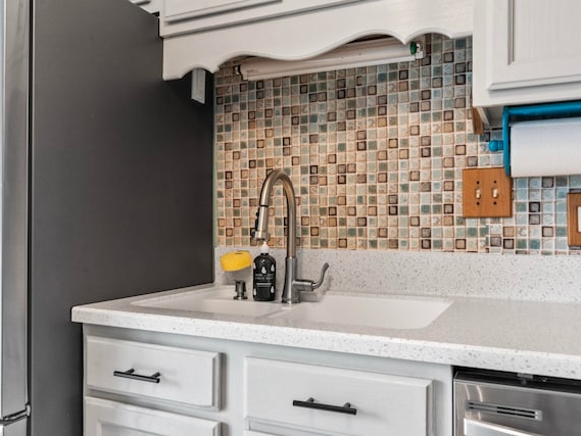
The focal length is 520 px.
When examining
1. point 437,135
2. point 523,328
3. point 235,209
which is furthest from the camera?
point 235,209

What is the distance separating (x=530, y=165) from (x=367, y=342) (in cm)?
66

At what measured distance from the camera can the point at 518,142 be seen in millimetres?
1290

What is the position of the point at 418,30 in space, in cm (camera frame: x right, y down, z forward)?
(32, -47, 130)

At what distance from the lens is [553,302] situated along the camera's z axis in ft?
4.45

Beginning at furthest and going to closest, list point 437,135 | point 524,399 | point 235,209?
point 235,209 → point 437,135 → point 524,399

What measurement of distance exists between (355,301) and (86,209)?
2.59 ft

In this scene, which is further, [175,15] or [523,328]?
[175,15]

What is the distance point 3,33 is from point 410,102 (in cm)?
107

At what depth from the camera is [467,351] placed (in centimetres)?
89

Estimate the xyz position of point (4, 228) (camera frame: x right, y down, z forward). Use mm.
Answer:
(-639, 23, 1184)

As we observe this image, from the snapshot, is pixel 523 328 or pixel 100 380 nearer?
pixel 523 328

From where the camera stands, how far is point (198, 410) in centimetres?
117

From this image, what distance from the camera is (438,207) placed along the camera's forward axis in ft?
4.96

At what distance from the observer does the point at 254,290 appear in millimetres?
1633

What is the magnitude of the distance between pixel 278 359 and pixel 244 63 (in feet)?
3.33

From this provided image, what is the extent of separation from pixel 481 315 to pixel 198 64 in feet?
3.49

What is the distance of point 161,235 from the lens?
5.32ft

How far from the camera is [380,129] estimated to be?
1.59 m

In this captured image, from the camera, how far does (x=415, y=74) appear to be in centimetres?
155

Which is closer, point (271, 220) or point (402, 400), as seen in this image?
point (402, 400)

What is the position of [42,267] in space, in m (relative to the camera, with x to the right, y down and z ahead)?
(-0.59, 0.12, 1.25)

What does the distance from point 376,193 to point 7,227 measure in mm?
990
